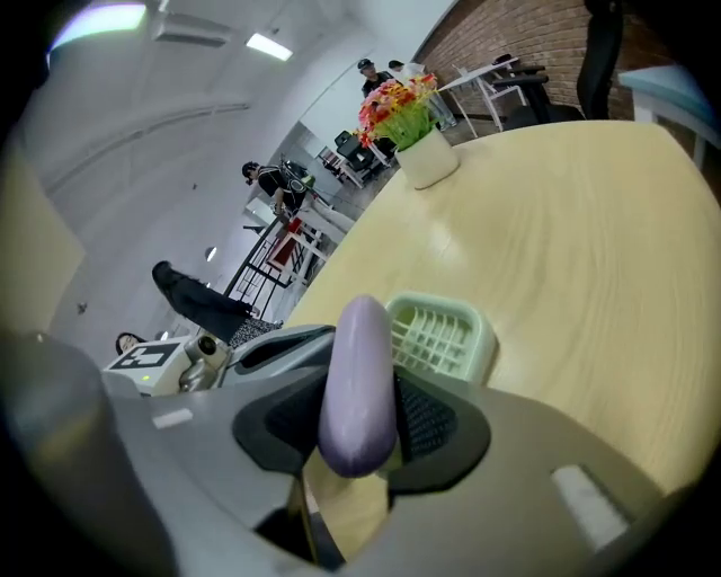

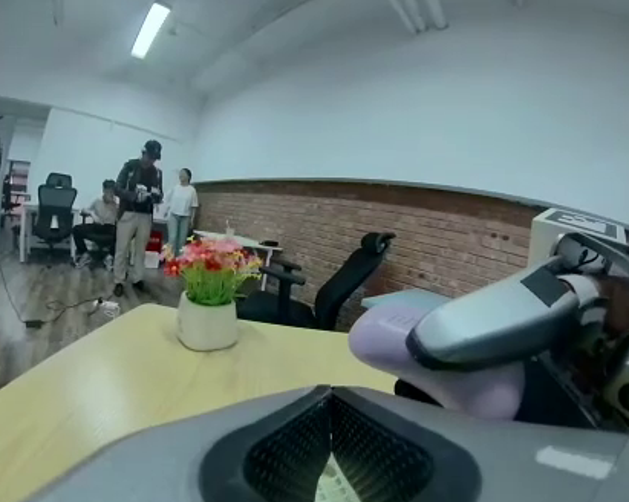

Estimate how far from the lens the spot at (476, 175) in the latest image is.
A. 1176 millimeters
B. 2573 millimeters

A.

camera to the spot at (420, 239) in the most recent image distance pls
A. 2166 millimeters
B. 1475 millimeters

B.

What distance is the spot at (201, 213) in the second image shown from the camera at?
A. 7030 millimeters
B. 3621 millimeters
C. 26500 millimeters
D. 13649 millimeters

B.

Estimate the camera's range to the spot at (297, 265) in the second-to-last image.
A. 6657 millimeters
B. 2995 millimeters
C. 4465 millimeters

B.

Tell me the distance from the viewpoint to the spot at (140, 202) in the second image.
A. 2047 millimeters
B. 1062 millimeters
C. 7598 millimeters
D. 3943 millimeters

A.

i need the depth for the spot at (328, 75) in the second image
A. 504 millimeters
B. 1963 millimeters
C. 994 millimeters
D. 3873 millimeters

B.

